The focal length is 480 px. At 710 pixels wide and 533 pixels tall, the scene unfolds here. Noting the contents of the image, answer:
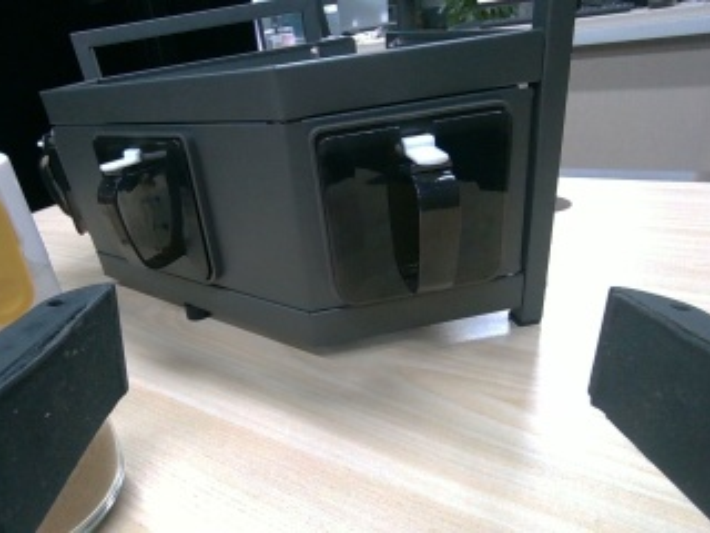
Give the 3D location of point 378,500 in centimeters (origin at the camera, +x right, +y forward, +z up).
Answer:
(0.8, 17.9, -8.6)

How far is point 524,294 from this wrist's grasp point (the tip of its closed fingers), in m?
0.181

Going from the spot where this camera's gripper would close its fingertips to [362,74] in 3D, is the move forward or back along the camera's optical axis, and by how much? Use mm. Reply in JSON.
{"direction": "forward", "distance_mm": 85}

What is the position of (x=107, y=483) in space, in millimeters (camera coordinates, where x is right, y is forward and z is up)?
(-95, 176, -83)

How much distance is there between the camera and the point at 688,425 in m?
0.077

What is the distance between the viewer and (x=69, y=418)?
70 mm

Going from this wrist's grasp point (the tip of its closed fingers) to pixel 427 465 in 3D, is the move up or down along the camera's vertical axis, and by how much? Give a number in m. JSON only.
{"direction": "down", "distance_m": 0.072}

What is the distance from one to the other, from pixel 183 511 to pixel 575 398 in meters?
0.176

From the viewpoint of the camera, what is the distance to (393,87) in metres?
0.203

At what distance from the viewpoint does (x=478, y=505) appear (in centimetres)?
17.6

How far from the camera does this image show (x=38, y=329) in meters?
0.068

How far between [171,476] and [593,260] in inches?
11.84

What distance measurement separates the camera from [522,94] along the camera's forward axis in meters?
0.219

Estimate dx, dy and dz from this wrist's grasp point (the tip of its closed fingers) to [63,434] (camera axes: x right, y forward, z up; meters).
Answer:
(-0.042, -0.045, -0.019)

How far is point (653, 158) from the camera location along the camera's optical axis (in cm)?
145.9

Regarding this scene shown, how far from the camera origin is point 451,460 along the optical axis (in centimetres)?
19.5

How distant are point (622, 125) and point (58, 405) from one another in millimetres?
1666

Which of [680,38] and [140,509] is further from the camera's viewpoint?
[680,38]

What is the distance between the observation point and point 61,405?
2.63 inches

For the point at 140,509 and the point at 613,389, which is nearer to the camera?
the point at 613,389

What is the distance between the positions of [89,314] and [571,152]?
5.494ft

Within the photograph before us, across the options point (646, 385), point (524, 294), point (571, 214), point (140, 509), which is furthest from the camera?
point (571, 214)

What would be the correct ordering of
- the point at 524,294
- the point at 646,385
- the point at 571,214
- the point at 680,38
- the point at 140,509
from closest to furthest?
the point at 646,385, the point at 140,509, the point at 524,294, the point at 571,214, the point at 680,38

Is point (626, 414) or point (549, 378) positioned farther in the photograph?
point (549, 378)

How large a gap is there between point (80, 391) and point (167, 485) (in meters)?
0.139

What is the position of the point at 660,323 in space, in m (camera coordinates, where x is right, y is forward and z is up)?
(0.048, 0.082, -0.009)

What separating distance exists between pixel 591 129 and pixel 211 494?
159.4 cm
